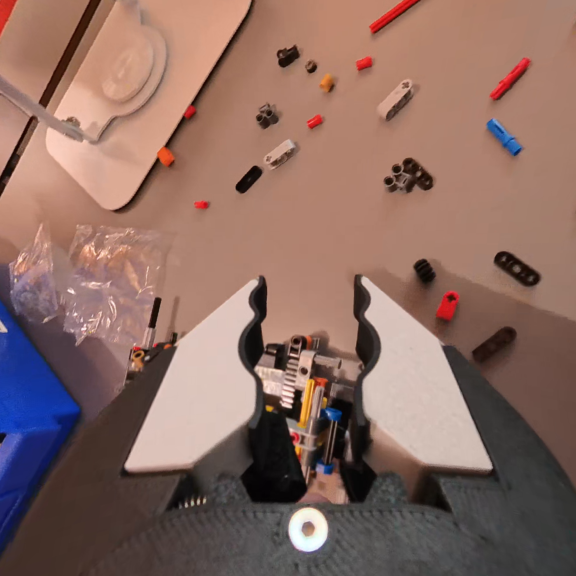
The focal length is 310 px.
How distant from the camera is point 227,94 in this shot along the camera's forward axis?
0.882 ft

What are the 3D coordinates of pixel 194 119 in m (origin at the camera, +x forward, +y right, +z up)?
(0.280, -0.075, 0.138)

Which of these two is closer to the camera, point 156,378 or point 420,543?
point 420,543

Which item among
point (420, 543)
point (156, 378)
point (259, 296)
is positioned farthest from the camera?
point (259, 296)

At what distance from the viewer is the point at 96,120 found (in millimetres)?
325

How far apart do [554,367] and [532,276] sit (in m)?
0.046

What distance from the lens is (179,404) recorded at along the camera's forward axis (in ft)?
0.246

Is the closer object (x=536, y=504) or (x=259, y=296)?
(x=536, y=504)

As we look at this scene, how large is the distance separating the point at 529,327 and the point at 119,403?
7.01 inches

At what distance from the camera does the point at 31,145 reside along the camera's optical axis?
0.384 meters

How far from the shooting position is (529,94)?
6.69 inches

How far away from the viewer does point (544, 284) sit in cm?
14.9

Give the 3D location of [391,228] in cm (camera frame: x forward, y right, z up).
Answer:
(19.0, 6.4, 3.6)

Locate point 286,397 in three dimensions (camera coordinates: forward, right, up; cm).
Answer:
(18.1, 0.0, -6.6)

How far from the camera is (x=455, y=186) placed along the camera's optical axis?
7.00 inches

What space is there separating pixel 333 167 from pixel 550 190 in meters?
0.123

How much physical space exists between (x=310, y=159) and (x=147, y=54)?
195 mm

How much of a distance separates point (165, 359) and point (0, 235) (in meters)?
0.415

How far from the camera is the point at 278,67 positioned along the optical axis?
25.1 cm

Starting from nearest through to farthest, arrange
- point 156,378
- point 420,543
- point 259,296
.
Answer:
point 420,543
point 156,378
point 259,296

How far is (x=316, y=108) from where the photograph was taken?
22.9 cm

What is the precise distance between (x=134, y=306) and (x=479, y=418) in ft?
0.869

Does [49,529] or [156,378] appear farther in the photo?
[156,378]
